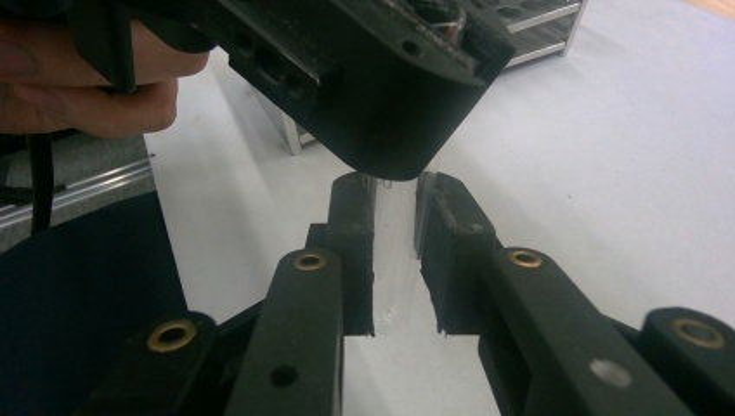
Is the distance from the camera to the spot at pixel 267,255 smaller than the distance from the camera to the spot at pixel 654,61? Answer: yes
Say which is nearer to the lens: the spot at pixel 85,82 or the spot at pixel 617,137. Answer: spot at pixel 85,82
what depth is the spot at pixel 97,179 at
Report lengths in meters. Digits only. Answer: 1.135
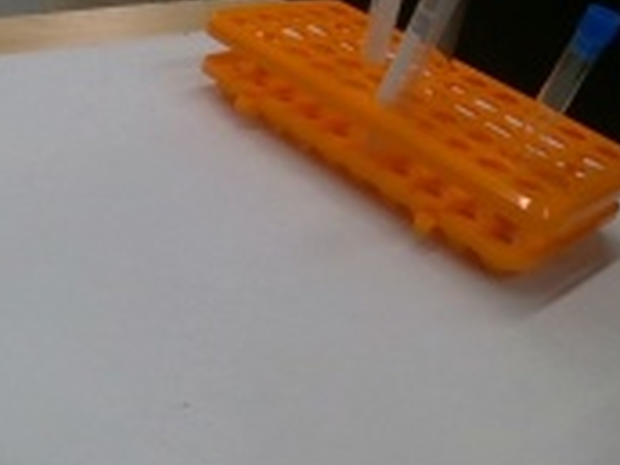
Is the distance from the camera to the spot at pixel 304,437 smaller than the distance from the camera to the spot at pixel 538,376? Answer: yes
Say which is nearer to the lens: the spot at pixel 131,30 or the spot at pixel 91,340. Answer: spot at pixel 91,340
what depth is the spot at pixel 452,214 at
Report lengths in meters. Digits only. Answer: 0.405
